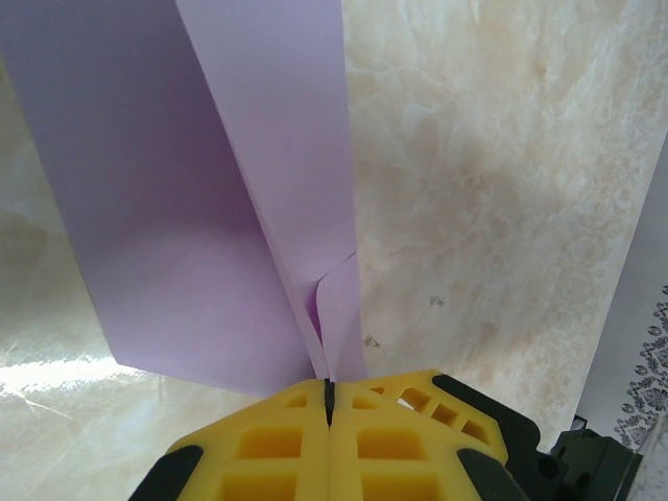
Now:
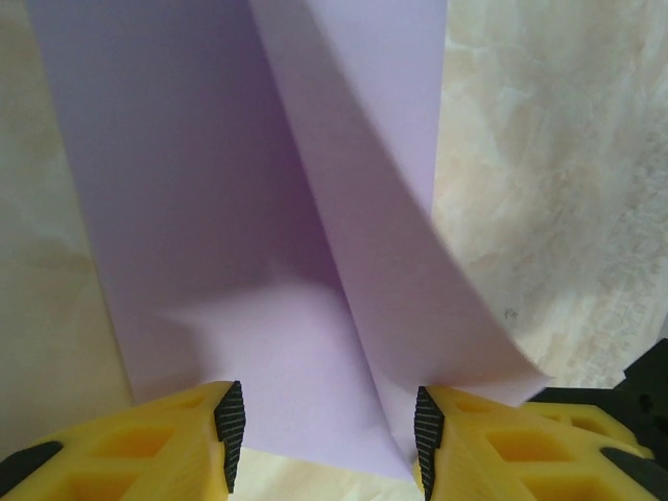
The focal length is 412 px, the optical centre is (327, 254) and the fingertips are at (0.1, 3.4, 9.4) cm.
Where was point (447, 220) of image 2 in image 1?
[362, 215]
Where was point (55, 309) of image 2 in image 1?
[16, 269]
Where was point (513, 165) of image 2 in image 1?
[424, 169]
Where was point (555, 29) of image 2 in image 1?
[454, 56]
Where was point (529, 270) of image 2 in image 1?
[451, 263]
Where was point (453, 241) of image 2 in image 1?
[371, 234]
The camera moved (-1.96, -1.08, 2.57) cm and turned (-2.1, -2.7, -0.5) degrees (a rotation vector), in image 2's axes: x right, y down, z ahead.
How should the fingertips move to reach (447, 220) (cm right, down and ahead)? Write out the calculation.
Same point in image 1: (362, 215)
Lens distortion: small
Corrected for the turn = (362, 215) rotated by (2.1, 2.7, 0.5) degrees = (382, 200)
Parallax in x = 382 − 447 = -65 px
Pixels from centre = 382 − 327 = 55 px
Depth = (focal length × move right − pixels from centre × move ahead) ÷ parallax = (412 × (-1.96) − 55 × 2.57) ÷ (-65) = (-807.52 − 141.35) ÷ (-65) = -948.87 ÷ (-65) = 14.6 cm
Right of the camera = (x − centre x) × depth ÷ focal length = (447 − 327) × 14.6 ÷ 412 = 4.3 cm
Down from the camera = (y − centre y) × depth ÷ focal length = (220 − 254) × 14.6 ÷ 412 = -1.2 cm
Offset = (right, down, depth) − fingertips = (4.3, -1.2, 14.6) − (0.1, 3.4, 9.4) = (4.2, -4.6, 5.2) cm
Would the fingertips close on that exact spot? no
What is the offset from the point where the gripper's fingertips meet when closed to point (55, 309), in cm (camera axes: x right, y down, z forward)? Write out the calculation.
Same point in image 1: (16, 269)
Lens distortion: small
Corrected for the turn = (16, 269) rotated by (2.1, 2.7, 0.5) degrees = (46, 251)
Parallax in y = 251 − 309 = -58 px
Pixels from centre = 251 − 254 = -3 px
Depth = (focal length × move down − pixels from centre × move ahead) ÷ parallax = (412 × (-1.08) − (-3) × 2.57) ÷ (-58) = (-444.96 − (-7.71)) ÷ (-58) = -437.25 ÷ (-58) = 7.5 cm
Right of the camera = (x − centre x) × depth ÷ focal length = (55 − 327) × 7.5 ÷ 412 = -5.0 cm
Down from the camera = (y − centre y) × depth ÷ focal length = (309 − 254) × 7.5 ÷ 412 = 1.0 cm
Offset = (right, down, depth) − fingertips = (-5.0, 1.0, 7.5) − (0.1, 3.4, 9.4) = (-5.1, -2.4, -1.9) cm
Would the fingertips close on that exact spot? no
